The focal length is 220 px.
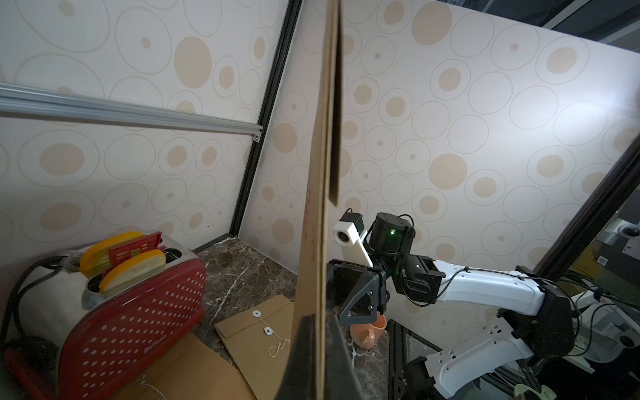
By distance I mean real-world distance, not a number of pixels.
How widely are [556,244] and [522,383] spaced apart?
52.8 cm

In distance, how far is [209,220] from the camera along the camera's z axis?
0.839 metres

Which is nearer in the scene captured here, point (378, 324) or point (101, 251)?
point (101, 251)

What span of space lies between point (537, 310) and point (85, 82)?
88.6 centimetres

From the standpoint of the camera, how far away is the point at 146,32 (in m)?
0.433

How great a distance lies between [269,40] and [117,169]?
574 millimetres

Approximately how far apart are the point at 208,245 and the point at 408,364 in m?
0.740

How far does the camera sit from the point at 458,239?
726 millimetres

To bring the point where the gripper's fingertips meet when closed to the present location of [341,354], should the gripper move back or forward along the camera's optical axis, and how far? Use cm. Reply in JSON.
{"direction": "back", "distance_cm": 2.4}

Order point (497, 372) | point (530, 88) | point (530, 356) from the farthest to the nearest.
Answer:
point (497, 372) → point (530, 88) → point (530, 356)

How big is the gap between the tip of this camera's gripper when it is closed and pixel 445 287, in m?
0.402

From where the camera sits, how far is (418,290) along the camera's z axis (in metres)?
0.405

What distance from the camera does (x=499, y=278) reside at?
417mm

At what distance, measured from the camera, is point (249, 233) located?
1000 mm

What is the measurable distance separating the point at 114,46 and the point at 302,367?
1.894 feet

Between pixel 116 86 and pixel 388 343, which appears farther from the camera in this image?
pixel 388 343

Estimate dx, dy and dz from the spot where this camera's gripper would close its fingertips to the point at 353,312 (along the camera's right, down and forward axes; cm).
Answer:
(5.5, 11.0, 24.8)

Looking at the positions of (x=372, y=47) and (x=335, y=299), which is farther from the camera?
(x=372, y=47)

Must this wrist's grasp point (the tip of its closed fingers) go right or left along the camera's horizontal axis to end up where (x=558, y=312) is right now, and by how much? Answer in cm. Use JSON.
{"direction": "right", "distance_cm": 42.0}

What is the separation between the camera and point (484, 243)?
2.309 feet

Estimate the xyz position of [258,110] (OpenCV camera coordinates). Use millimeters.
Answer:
(-220, -314, 841)

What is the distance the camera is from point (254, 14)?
0.649 m

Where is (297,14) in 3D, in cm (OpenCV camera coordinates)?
(-6.8, -59.9, 77.1)

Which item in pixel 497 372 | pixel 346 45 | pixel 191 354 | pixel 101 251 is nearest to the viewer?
pixel 101 251

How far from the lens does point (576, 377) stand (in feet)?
3.247

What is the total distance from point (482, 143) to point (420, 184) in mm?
198

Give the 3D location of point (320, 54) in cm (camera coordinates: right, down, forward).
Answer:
(1.1, -47.1, 77.0)
